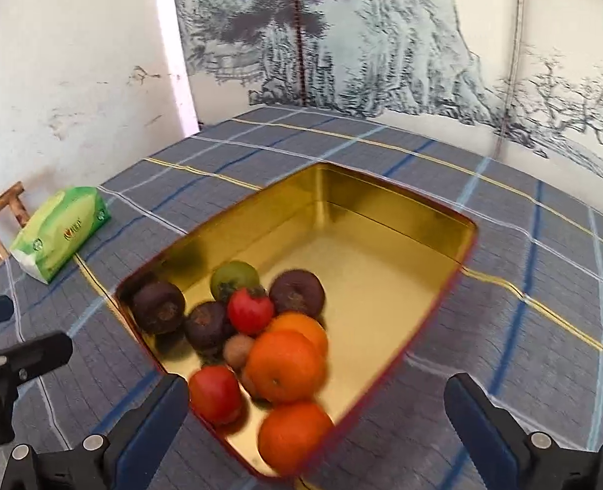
Input: How far does the camera sit from the tin at pixel (418, 229) (m)?
Output: About 0.268 m from the camera.
Input: How far does the camera sit from the fruits at pixel (250, 328) (m)?
Output: About 0.186 m from the camera.
Input: How far does the camera sit from the tissue pack at pixel (61, 234) (m)?
Output: About 0.290 m from the camera.
Input: How far does the camera sit from pixel (266, 113) (m)?
Output: About 0.662 m from the camera.
Input: How far does the camera sit from pixel (297, 116) (m)?
Output: About 0.628 m from the camera.
